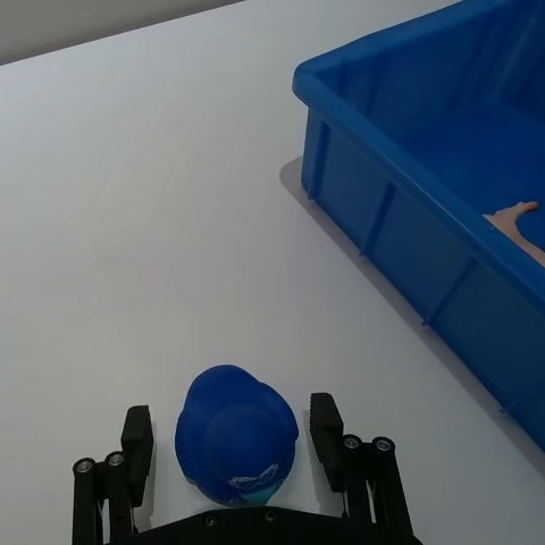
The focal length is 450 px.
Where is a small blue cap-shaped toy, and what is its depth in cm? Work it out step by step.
Pixel: (234, 432)
Endpoints: (183, 405), (288, 474)
Apparent span = √((288 − 183)² + (474 − 405)²) = 126 px
Actual span ≈ 4.6 cm
Depth = focal length × actual span ÷ apparent span = 450 × 4.6 ÷ 126 = 16.4 cm
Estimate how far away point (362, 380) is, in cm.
19.9
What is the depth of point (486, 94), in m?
0.29
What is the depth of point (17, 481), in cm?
17.9
